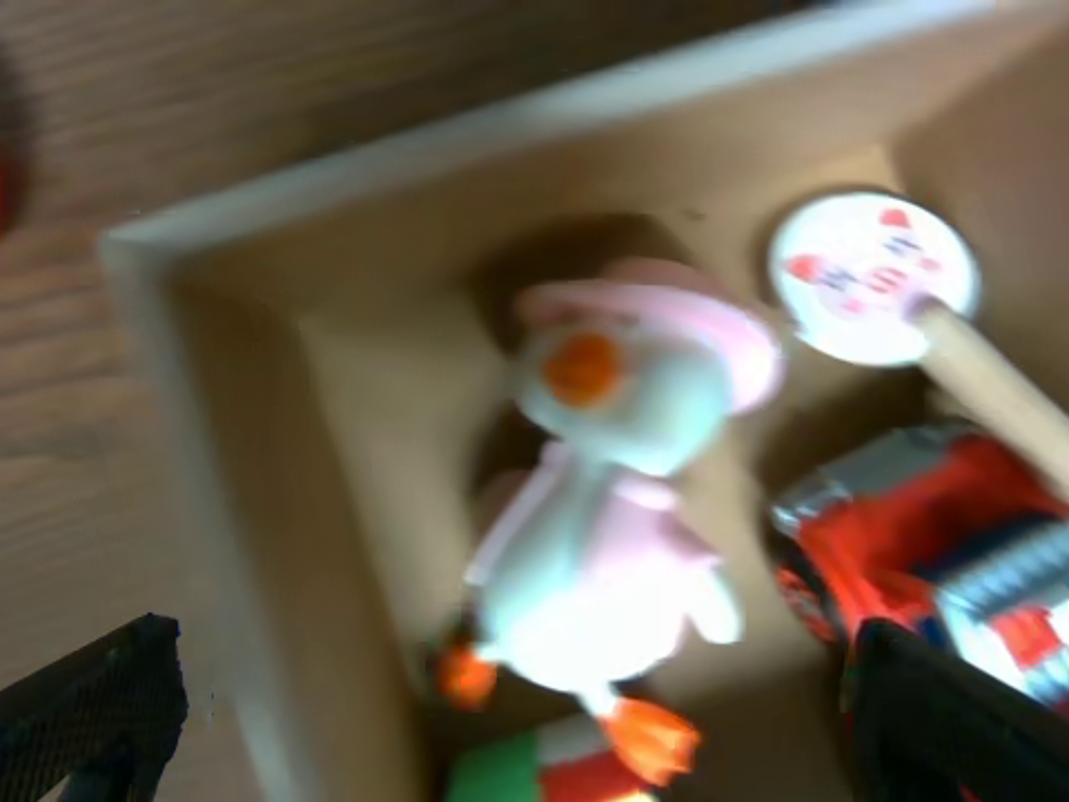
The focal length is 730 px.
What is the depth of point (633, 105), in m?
0.116
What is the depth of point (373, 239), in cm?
14.4
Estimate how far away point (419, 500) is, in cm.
20.7
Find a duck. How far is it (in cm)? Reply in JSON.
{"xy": [646, 359], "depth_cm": 16.0}
